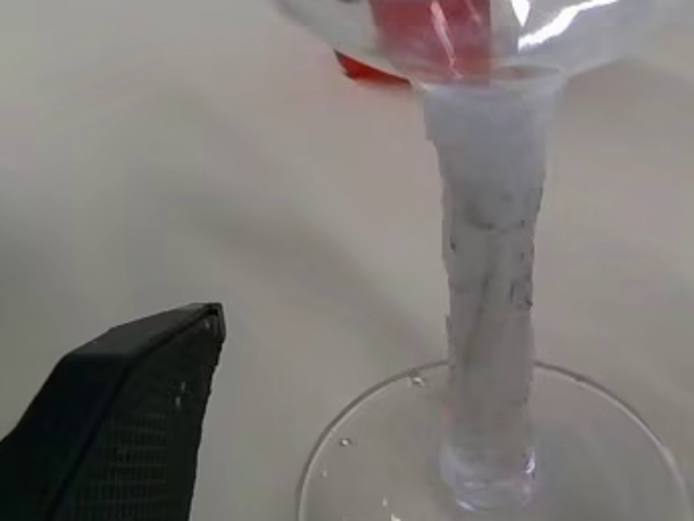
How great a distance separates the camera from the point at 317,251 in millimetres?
220

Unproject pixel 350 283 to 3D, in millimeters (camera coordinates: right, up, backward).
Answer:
(1, -6, -207)

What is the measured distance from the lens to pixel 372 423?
0.551 feet

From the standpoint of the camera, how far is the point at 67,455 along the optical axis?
0.212 ft

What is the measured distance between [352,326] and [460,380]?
0.070 m

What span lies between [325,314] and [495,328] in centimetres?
9.3

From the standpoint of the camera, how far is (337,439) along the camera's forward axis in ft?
0.544

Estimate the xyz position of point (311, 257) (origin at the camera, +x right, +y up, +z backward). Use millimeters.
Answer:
(-9, 1, -218)

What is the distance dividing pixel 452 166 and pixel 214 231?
0.499ft

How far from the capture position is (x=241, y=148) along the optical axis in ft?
0.882

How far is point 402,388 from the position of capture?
6.85 inches

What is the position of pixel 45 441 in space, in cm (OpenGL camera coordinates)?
(-2.4, -1.4, -6.6)

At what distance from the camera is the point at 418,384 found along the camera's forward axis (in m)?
0.175

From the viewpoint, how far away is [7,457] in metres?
0.065

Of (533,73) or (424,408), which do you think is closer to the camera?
(533,73)

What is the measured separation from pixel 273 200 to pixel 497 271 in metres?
0.152

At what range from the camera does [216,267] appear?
220 mm

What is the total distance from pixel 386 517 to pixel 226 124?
0.560ft
